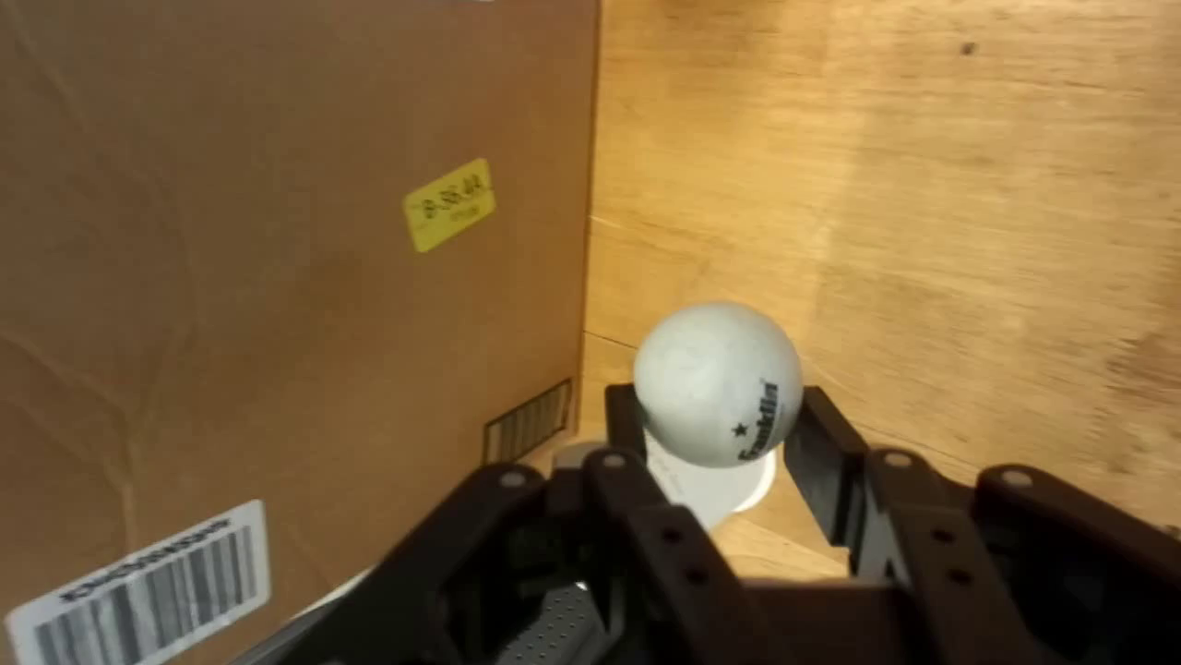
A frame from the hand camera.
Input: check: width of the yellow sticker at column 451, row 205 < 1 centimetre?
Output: No.
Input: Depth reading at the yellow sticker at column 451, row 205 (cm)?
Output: 28.7
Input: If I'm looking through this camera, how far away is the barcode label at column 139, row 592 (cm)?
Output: 22.6
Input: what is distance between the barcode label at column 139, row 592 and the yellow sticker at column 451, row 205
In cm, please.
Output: 17.9
